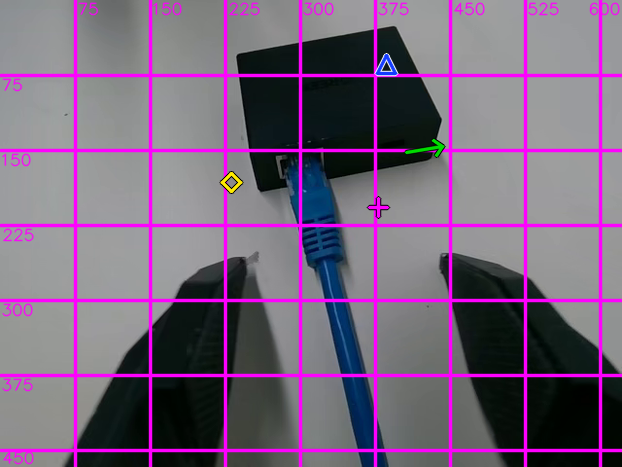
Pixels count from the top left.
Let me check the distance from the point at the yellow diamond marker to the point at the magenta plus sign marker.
approx. 4.7 cm
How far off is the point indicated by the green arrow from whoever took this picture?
approx. 12.6 cm
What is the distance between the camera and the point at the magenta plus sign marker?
approx. 11.6 cm
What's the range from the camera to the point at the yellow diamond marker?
approx. 12.4 cm
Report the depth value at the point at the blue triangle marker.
approx. 12.1 cm
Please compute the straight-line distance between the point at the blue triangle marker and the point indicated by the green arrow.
approx. 3.2 cm
